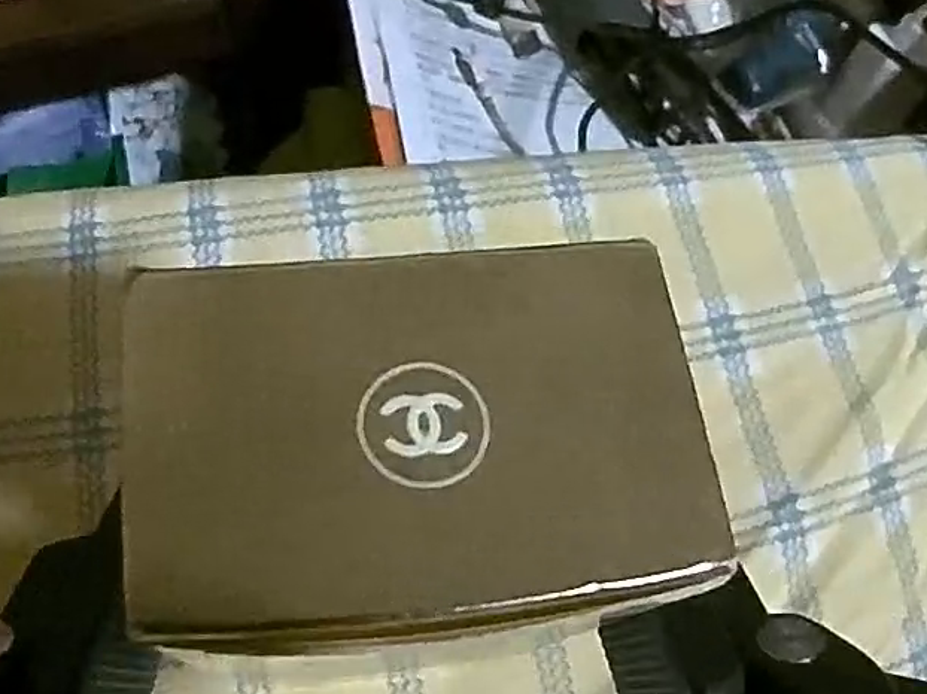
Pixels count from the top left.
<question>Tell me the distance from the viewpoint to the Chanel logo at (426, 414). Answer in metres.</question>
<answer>Close to 0.073 metres.</answer>
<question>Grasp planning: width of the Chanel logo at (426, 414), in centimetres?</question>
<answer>It measures about 1.1 centimetres.</answer>
